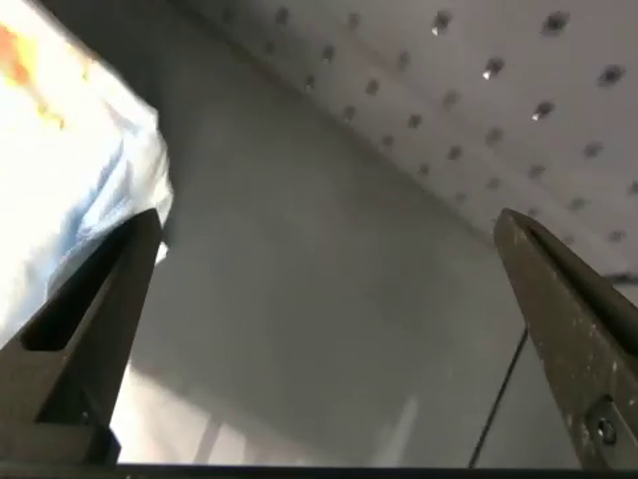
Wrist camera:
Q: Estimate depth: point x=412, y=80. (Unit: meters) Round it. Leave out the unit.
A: 0.18
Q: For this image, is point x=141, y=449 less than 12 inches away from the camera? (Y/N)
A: Y
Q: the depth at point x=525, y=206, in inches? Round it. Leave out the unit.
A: 8
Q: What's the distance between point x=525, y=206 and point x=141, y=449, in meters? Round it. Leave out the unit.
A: 0.21
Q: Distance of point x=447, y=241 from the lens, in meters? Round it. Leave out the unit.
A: 0.25
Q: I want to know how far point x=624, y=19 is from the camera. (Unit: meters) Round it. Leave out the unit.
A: 0.13
